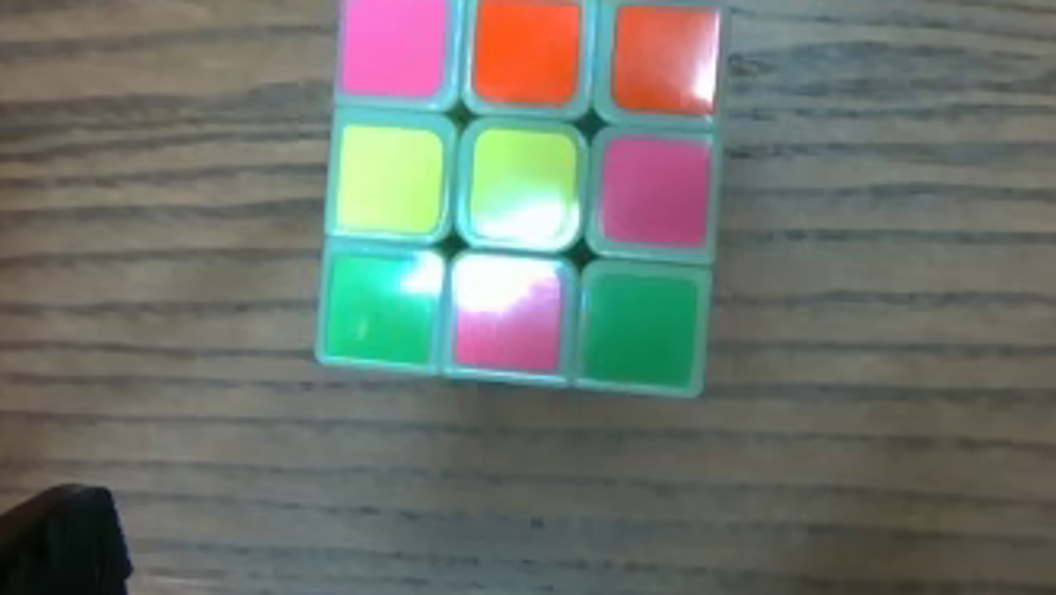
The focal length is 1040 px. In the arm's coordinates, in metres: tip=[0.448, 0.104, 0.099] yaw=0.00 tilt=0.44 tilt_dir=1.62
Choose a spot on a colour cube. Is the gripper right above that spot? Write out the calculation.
Colour cube: at (529, 97)
Spot straight below the gripper: (609, 354)
Error right in the picture ≈ -0.010 m
Error up in the picture ≈ 0.045 m
Picture right, in the arm's axes = (cos(yaw), sin(yaw)) = (cos(0.00), sin(0.00)) = (1.000, 0.000)
Picture up, in the arm's axes = (-sin(yaw), cos(yaw)) = (0.000, 1.000)
Move = error right · picture right + error up · picture up = -0.010 · (1.000, 0.000) + 0.045 · (0.000, 1.000) = (-0.010, 0.045) m
Goal = tip + move = (0.448, 0.104) + (-0.010, 0.045) = (0.438, 0.149) m
Distance to move = √((-0.010)² + 0.045²) = 0.046 m
Lined up (within 0.02 m)? 0.046 ≥ 0.02, so no
